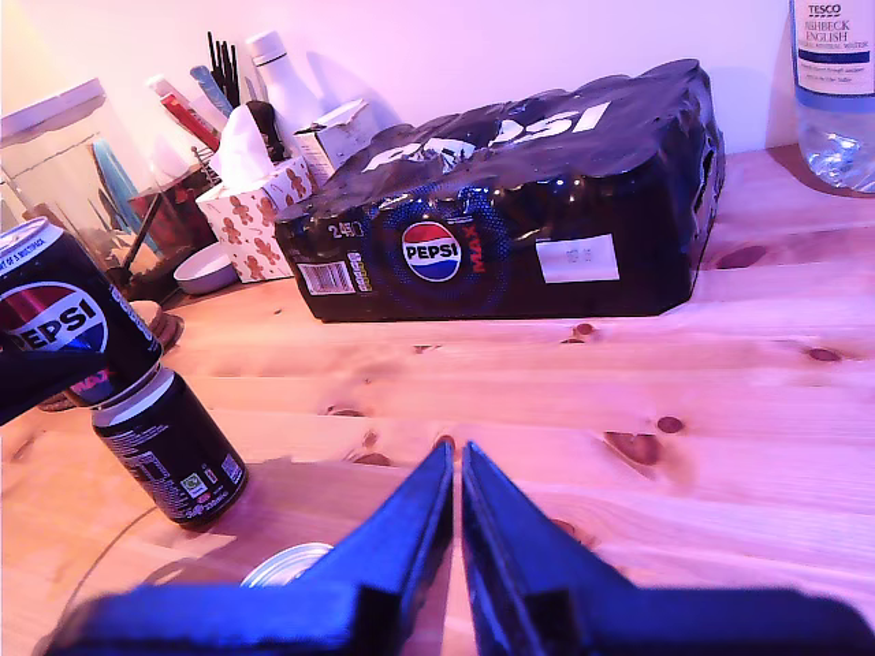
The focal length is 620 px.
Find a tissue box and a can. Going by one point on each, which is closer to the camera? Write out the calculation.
Tissue box: at (241, 215), depth ~ 76.7 cm
Can: at (59, 304), depth ~ 36.8 cm
Comparison: 36.8 < 76.7
Closer to the camera: can
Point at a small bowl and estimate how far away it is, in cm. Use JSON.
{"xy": [208, 272], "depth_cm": 88.0}
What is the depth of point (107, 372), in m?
0.393
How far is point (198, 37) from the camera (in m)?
0.855
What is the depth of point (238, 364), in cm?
65.8
